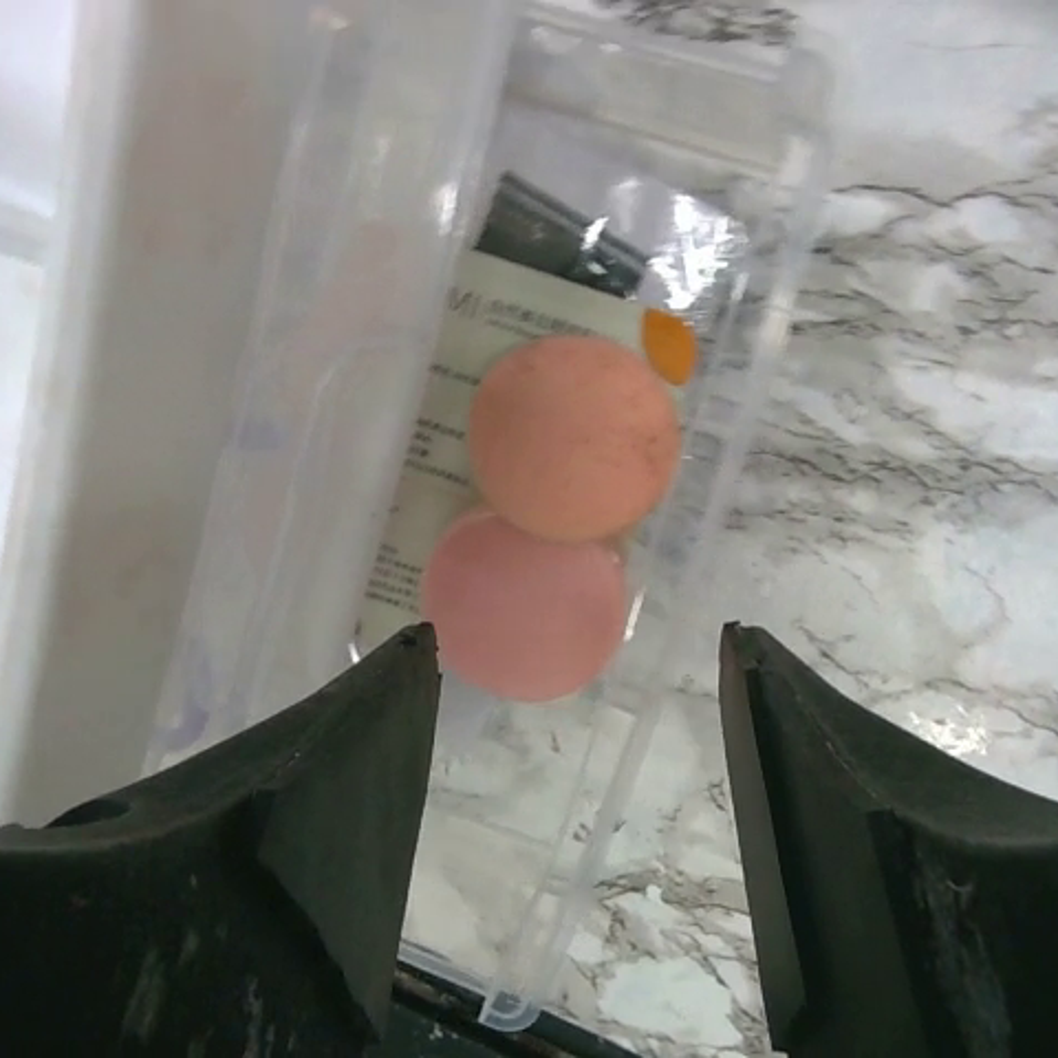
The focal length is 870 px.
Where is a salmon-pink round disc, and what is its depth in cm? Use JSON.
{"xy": [525, 611], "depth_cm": 22.3}
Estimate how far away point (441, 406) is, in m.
0.232
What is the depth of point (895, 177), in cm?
27.7
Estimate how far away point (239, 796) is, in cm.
7.8
